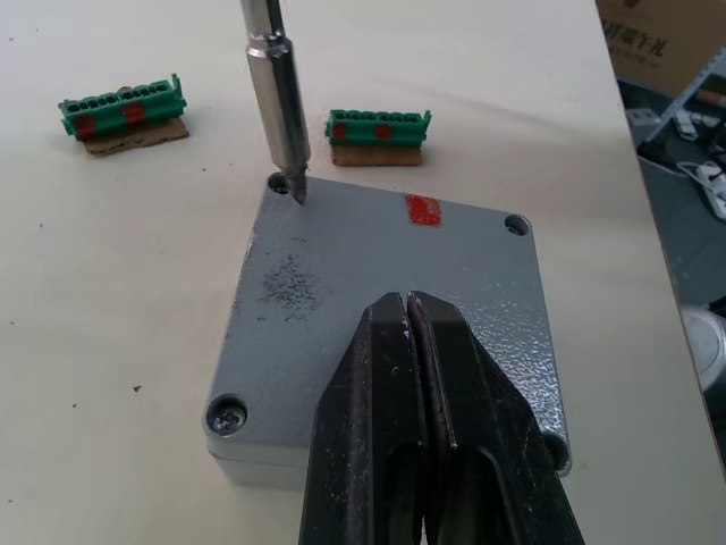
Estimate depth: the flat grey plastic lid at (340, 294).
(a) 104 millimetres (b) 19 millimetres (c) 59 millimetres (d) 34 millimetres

a

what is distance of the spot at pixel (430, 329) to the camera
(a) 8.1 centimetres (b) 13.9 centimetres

a

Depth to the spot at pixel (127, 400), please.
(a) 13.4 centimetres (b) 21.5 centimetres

a

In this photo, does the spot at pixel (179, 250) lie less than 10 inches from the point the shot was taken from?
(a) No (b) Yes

b

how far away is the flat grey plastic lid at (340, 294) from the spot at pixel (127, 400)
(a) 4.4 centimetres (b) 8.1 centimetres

b

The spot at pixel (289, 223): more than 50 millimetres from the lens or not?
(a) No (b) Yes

b

